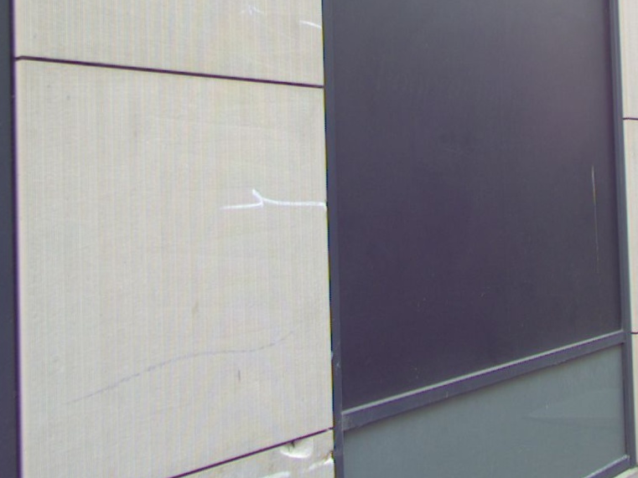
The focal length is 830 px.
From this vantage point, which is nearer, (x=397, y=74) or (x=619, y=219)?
(x=397, y=74)

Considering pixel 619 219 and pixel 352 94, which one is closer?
pixel 352 94

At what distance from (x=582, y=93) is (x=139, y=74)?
7.46ft

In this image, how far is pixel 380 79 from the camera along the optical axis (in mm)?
2782

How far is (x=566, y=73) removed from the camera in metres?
3.60

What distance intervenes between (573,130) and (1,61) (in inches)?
101

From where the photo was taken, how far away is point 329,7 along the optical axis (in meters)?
2.57

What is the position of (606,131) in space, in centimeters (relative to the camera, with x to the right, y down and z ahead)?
(136, -49, 386)

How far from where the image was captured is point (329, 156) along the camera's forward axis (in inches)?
101

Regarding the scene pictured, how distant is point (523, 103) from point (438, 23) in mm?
634

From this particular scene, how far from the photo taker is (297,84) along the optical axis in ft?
8.12

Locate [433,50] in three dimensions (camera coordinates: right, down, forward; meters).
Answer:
(0.42, -0.66, 2.97)

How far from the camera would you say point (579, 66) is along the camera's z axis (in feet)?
11.9

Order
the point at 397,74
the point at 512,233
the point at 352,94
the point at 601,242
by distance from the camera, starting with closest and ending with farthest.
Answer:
the point at 352,94, the point at 397,74, the point at 512,233, the point at 601,242

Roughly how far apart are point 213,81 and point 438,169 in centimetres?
107

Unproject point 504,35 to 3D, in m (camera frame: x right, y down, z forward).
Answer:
(0.74, -0.78, 3.24)

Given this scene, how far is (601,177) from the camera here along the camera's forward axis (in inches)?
152

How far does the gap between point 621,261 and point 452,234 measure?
134 centimetres

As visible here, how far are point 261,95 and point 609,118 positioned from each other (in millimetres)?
2161

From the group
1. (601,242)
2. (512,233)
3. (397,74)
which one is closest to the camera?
(397,74)

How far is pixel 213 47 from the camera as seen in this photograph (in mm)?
2268

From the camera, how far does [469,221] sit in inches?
122
